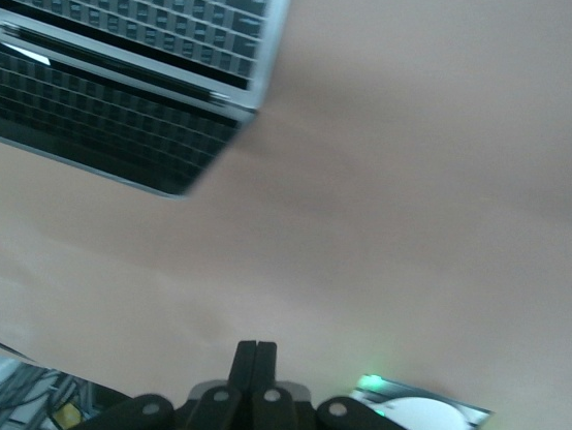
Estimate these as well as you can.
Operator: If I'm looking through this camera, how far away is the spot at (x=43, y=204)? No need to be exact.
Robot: about 51 cm
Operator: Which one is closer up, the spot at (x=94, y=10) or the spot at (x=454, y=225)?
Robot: the spot at (x=94, y=10)
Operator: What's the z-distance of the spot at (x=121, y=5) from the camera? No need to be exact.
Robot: about 37 cm
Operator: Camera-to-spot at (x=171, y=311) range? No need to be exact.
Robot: about 58 cm
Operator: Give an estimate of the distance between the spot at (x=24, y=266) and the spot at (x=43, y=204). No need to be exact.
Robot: about 13 cm
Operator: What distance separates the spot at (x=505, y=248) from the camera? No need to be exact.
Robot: about 45 cm
